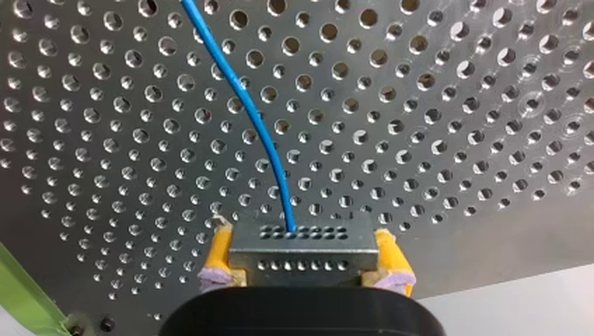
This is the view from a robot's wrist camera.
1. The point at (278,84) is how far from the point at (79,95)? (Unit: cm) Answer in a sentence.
The real-world distance between the point at (79,95) and the point at (278,84) is approximately 10.9 centimetres.
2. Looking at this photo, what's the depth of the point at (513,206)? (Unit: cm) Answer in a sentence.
The estimated depth of the point at (513,206) from the camera is 25.5 centimetres.
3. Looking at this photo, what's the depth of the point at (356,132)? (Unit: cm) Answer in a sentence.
From the viewpoint of this photo, the point at (356,132) is 24.0 centimetres away.
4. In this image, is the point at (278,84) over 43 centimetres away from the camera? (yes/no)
No
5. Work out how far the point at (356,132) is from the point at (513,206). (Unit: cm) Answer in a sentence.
The point at (356,132) and the point at (513,206) are 10.6 centimetres apart.
